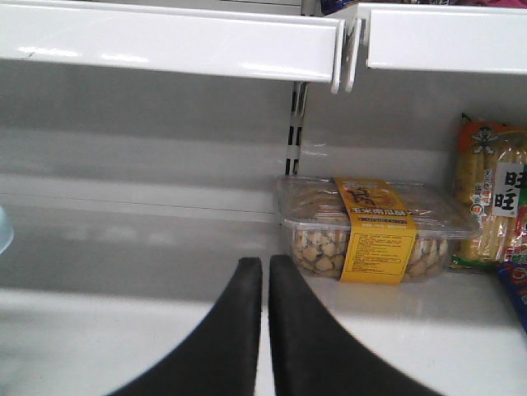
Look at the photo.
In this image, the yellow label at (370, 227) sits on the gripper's right.
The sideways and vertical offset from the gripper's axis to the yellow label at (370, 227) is 124 millimetres right and 137 millimetres down.
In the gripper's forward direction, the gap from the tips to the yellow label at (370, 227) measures 304 millimetres.
